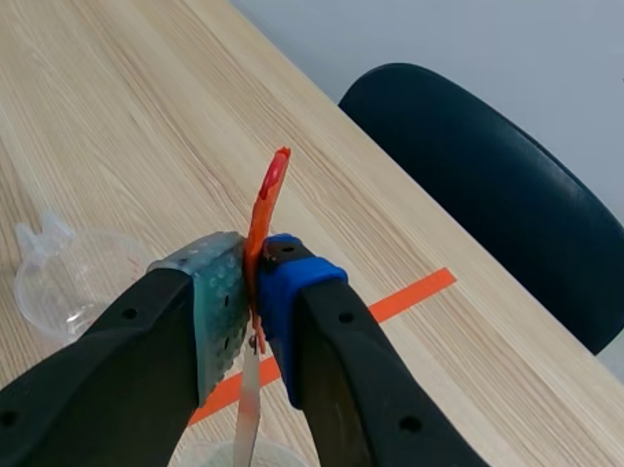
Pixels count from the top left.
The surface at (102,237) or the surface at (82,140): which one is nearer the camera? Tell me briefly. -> It's the surface at (102,237).
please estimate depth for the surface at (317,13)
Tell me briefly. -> It's roughly 905 millimetres from the lens.
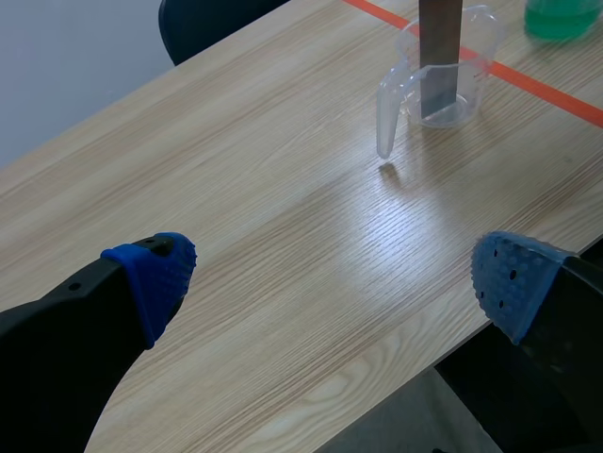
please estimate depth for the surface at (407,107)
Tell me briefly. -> It's roughly 401 millimetres from the lens.
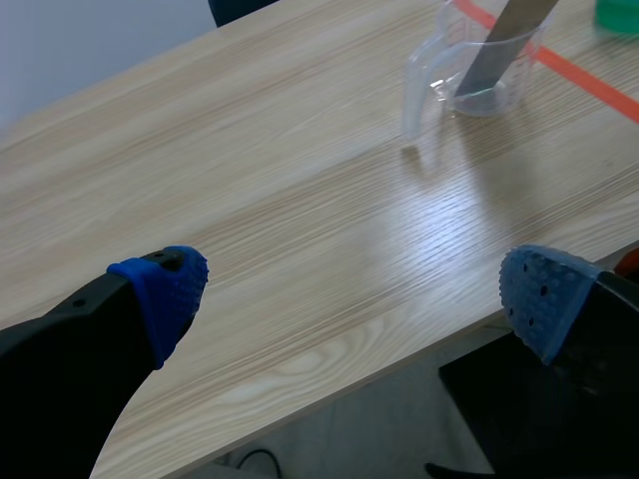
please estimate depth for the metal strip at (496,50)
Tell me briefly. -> It's roughly 313 millimetres from the lens.
